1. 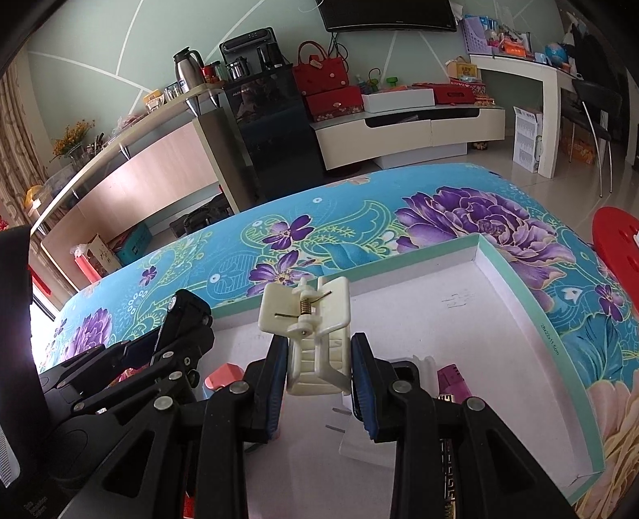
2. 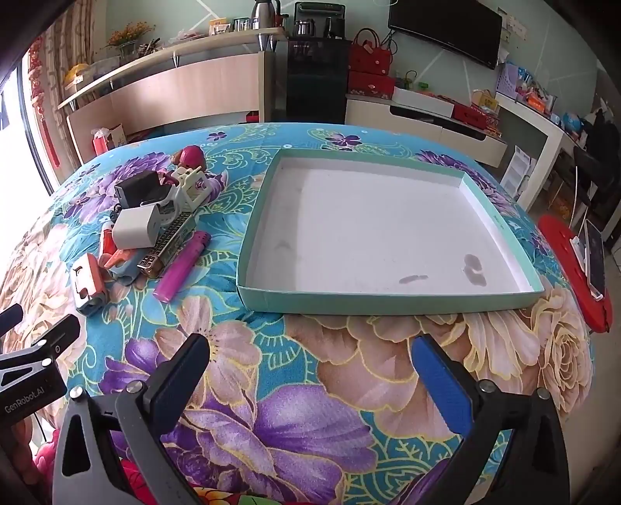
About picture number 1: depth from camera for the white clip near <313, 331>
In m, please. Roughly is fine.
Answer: 0.09 metres
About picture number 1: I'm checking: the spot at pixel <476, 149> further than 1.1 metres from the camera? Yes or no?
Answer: yes
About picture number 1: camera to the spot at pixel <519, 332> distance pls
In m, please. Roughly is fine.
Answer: 0.14 metres
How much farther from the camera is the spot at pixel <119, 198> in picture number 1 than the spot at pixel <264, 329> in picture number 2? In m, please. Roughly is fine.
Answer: 1.01 metres
